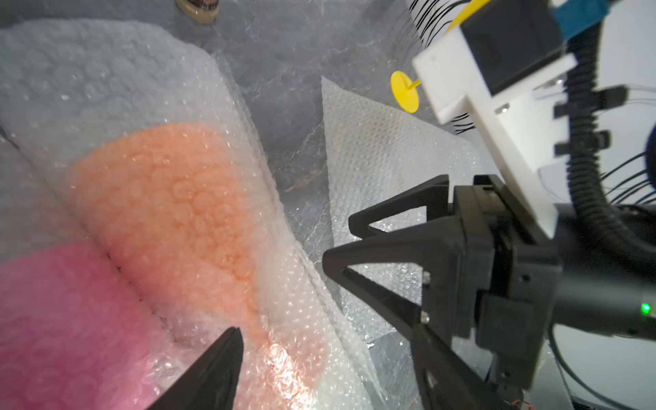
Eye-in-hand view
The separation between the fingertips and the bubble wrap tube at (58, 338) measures 0.106m.
